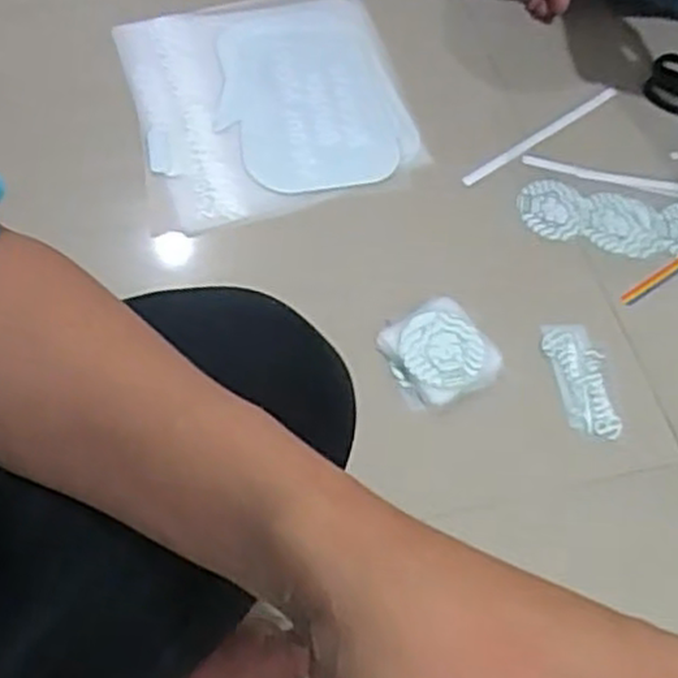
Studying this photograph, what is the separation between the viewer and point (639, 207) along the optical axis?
0.811 meters

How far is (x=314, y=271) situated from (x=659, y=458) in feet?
1.058

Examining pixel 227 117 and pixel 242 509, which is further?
pixel 227 117

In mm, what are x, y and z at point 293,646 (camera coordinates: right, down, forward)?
(-28, 177, 487)

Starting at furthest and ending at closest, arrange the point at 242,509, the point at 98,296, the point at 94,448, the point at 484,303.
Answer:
the point at 484,303 > the point at 98,296 > the point at 94,448 > the point at 242,509

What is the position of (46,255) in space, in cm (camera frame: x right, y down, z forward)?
(-13.1, -3.7, 35.9)

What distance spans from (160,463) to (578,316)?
54.4cm

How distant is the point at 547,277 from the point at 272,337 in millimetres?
387

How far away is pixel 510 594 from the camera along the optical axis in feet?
0.709

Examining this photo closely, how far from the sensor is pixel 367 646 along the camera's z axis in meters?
0.210

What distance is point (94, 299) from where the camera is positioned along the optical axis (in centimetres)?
33.7

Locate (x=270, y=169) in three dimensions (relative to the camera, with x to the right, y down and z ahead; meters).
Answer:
(-0.066, -0.158, 0.765)

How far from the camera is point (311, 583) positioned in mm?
230

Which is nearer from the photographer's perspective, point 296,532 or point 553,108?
point 296,532

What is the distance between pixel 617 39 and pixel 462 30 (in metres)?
0.165

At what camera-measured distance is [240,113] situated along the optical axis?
0.787 metres

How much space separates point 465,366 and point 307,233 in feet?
0.607

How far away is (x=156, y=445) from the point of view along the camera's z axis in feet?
0.900

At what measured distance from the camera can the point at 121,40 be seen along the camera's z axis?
2.602 feet

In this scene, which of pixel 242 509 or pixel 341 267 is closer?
pixel 242 509

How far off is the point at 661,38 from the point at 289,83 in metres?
0.420

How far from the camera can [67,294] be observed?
337 millimetres

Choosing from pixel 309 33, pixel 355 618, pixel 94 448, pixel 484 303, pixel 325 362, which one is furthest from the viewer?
pixel 309 33
